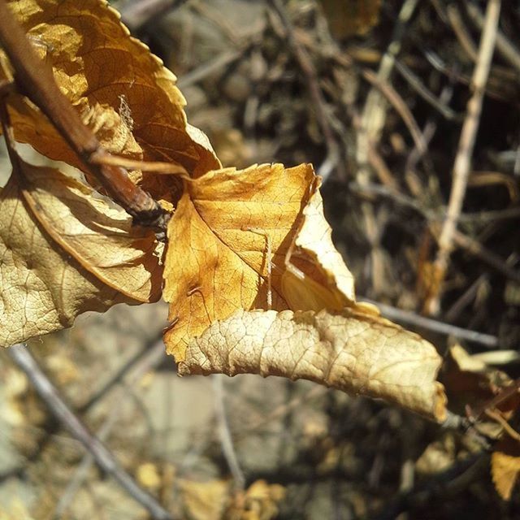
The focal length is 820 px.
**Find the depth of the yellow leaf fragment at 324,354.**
14.1 cm.

